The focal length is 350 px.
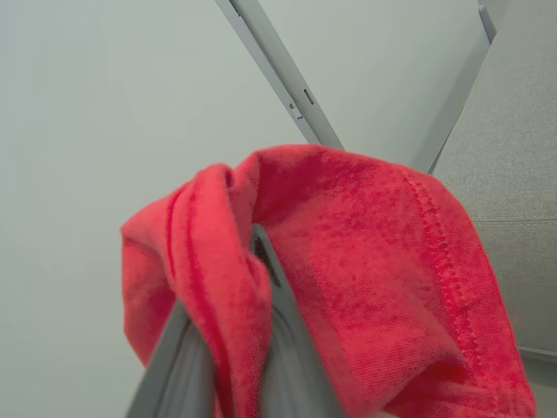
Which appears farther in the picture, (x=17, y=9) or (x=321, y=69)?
(x=321, y=69)

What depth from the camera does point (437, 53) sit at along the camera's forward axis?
109.6 cm

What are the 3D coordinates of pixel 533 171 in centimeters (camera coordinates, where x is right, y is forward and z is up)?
(29.7, 44.9, 4.3)

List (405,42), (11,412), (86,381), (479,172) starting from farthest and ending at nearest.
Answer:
1. (405,42)
2. (479,172)
3. (86,381)
4. (11,412)

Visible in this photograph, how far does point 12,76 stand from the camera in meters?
0.375

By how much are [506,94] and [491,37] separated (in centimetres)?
97.2

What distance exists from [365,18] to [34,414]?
1001 mm

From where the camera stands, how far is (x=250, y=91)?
0.637m

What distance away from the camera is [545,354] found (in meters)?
0.514

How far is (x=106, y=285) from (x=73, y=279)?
0.144ft

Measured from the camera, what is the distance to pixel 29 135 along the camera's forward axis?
38.8 cm

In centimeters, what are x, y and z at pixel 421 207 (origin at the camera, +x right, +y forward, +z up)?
(4.7, 12.5, 0.0)

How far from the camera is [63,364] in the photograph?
15.95 inches

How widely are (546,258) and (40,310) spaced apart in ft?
1.943

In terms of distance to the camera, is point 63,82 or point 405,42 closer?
point 63,82

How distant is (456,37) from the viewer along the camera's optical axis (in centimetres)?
118.3

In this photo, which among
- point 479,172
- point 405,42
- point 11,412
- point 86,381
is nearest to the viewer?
point 11,412

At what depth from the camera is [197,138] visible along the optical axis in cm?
55.8

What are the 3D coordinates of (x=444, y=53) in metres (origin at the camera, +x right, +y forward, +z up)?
(0.493, 1.125, 0.466)

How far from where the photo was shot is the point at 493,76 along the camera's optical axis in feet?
2.197

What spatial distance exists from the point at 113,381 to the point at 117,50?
46.7cm

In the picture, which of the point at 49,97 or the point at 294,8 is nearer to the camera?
the point at 49,97

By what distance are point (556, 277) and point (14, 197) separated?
24.75 inches
